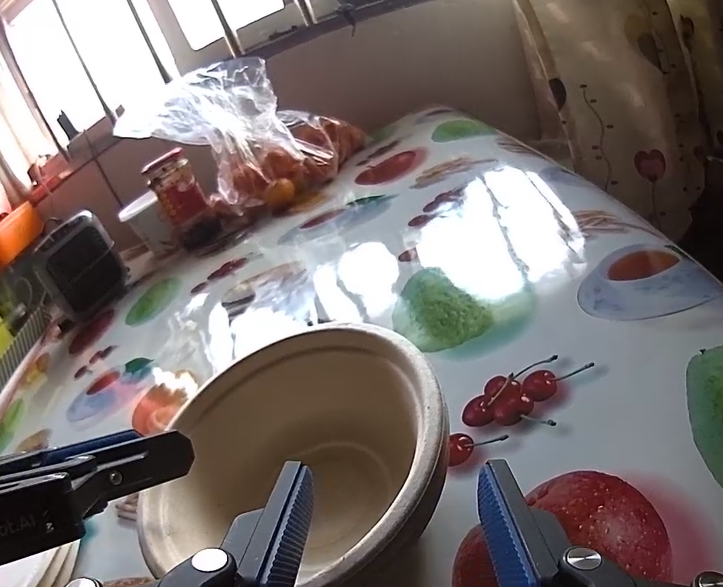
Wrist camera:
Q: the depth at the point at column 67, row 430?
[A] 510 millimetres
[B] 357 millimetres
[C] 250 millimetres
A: [B] 357 millimetres
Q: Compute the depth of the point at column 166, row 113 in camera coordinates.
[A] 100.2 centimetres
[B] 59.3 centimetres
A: [B] 59.3 centimetres
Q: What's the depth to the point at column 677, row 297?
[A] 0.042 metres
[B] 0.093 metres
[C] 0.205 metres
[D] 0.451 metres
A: [C] 0.205 metres
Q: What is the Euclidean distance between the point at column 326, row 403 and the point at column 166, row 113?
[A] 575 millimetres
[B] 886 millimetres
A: [A] 575 millimetres
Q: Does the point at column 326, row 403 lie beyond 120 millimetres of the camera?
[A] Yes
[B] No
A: [A] Yes
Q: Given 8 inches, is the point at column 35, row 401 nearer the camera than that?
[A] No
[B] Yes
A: [A] No
